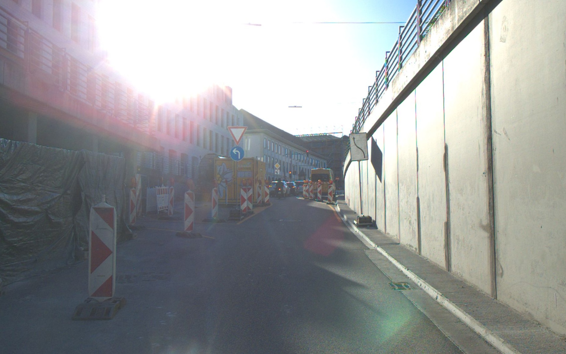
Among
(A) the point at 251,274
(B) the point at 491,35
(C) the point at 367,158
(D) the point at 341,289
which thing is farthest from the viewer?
(C) the point at 367,158

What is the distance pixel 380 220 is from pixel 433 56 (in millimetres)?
7512

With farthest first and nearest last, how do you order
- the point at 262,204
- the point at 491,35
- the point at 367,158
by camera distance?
1. the point at 262,204
2. the point at 367,158
3. the point at 491,35

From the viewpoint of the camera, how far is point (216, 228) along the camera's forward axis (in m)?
17.1

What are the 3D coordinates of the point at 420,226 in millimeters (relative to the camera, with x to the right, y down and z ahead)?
(2761, 954, 10563)

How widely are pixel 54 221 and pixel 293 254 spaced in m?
4.66

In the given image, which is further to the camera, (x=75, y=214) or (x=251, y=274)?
(x=75, y=214)

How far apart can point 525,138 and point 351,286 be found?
325 centimetres

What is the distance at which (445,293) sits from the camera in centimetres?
691

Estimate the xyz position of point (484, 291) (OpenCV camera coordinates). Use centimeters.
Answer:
(263, 143, 685)

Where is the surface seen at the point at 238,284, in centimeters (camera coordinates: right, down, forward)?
(-66, 154, 789)

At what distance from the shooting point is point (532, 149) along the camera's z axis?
556 centimetres

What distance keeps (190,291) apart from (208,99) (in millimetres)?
64360

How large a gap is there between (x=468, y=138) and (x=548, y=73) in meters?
2.39

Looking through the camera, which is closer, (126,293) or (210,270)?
(126,293)

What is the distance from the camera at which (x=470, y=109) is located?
7.46 metres

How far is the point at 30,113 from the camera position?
12742mm

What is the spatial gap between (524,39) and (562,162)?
5.07 feet

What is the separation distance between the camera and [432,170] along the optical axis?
9.54 metres

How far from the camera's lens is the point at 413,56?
1049cm

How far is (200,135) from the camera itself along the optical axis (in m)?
66.8

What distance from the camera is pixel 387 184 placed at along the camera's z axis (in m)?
14.5

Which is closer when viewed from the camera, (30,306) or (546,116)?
(546,116)
